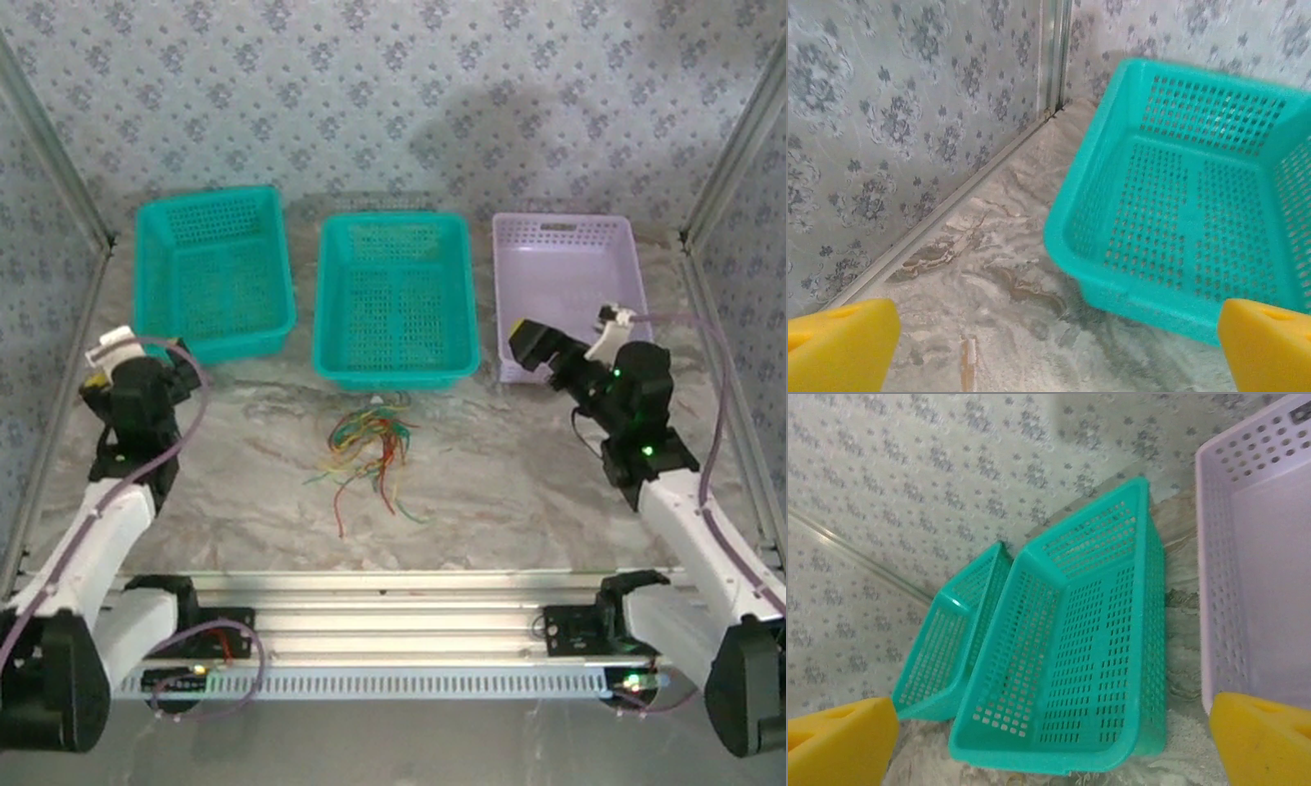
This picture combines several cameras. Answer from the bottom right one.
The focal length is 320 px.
- Where's the lilac basket at 1262,581 relative to the claw, left or right?
= right
- How far in the gripper's pointing direction does the lilac basket at 1262,581 lie beyond the fingertips, in centimetres? A rough figure will do. Just the number.
= 22
